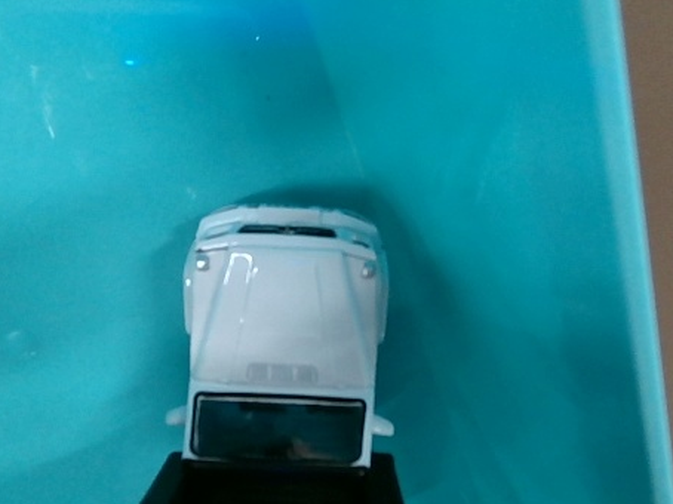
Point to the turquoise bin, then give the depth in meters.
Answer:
(21, 214), 0.152 meters

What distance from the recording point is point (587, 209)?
10.9 centimetres

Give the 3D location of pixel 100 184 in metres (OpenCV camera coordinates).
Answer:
(-0.065, -0.018, 0.156)

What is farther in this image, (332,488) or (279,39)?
(279,39)

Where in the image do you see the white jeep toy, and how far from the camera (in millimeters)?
(280,328), 138 millimeters

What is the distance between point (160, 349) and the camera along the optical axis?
0.176 meters

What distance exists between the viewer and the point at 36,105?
0.476 ft

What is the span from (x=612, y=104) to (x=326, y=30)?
81 millimetres

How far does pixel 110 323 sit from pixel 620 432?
0.141m

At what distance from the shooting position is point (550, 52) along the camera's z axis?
10.5 cm

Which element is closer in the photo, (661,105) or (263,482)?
(263,482)

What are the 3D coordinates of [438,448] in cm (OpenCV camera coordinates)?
(3.8, 7.4, 21.4)

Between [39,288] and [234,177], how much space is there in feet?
0.210

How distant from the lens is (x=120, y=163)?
0.510 ft

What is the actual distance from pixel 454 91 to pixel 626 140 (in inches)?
1.55

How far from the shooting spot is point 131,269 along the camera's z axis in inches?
6.51

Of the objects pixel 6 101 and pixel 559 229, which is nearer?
pixel 559 229

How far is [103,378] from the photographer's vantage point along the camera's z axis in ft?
0.571

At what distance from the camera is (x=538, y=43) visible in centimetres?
10.6
